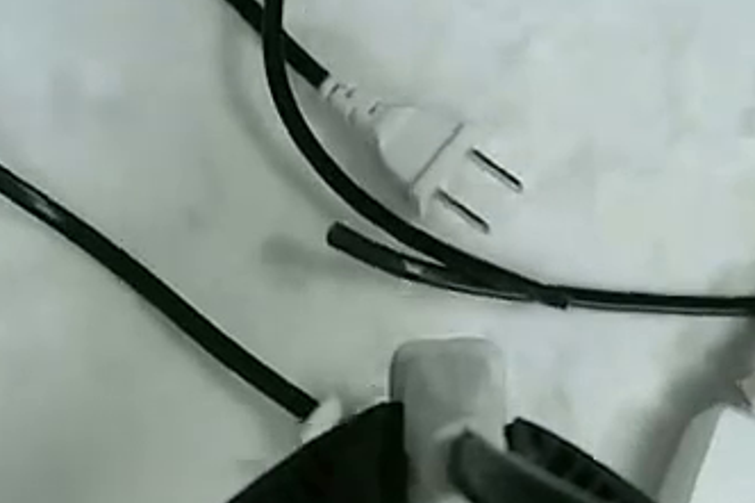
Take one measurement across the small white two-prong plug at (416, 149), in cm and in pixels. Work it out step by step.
True size ≈ 2.1 cm
Edges: (388, 172), (456, 118)
Size in pixels = sqrt((456 - 388)^2 + (172 - 118)^2) = 87 px
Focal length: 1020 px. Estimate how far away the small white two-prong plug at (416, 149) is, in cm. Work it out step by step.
Depth = focal length * true size / size in pixels = 1020 * 2.1 / 87 = 24.6 cm
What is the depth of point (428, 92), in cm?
24.6
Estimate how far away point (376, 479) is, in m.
0.118
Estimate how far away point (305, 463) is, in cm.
12.0
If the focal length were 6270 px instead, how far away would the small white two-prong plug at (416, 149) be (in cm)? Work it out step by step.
Depth = focal length * true size / size in pixels = 6270 * 2.1 / 87 = 151.3 cm
